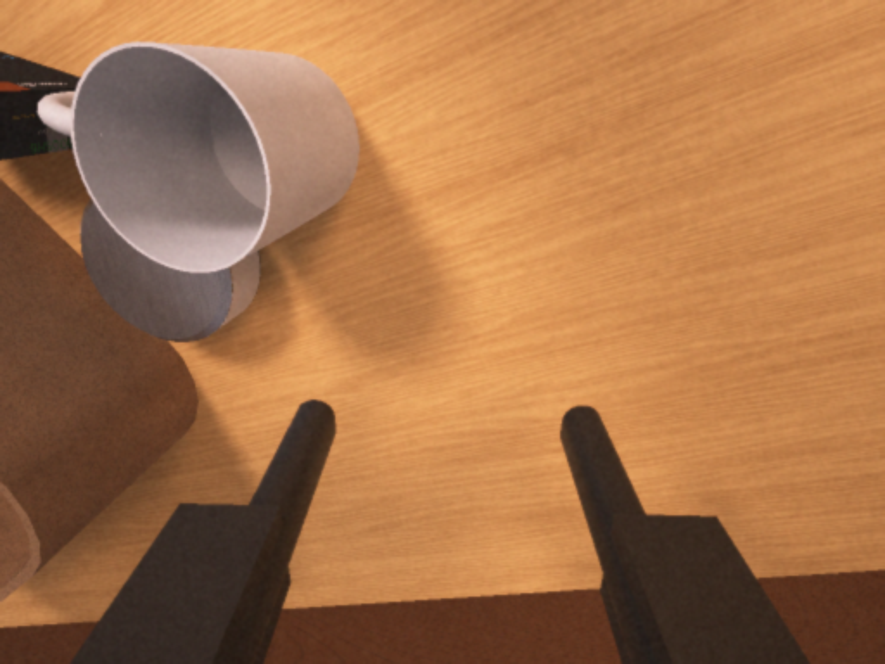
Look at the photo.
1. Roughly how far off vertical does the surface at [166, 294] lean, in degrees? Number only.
90
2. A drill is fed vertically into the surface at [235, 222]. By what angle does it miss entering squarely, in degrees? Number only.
89
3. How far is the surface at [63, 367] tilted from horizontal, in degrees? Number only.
90
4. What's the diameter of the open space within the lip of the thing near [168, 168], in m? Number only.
0.07
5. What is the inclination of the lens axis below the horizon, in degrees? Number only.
60
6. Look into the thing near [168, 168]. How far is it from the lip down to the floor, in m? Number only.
0.08
